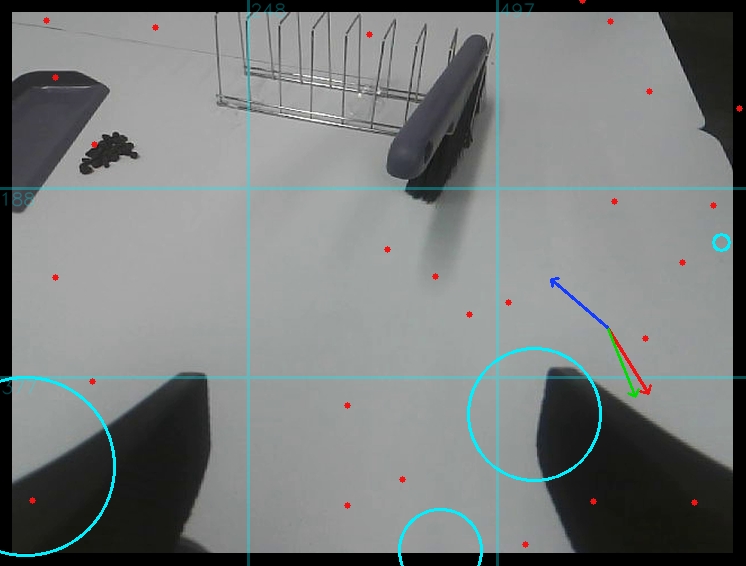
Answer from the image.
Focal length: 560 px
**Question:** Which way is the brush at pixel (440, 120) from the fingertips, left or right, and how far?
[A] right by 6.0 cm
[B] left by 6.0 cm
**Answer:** [A] right by 6.0 cm

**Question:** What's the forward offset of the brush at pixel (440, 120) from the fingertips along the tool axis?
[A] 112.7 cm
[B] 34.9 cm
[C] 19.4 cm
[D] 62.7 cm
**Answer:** [B] 34.9 cm

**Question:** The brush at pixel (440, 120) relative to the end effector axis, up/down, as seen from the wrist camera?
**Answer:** Up by 1.9 cm.

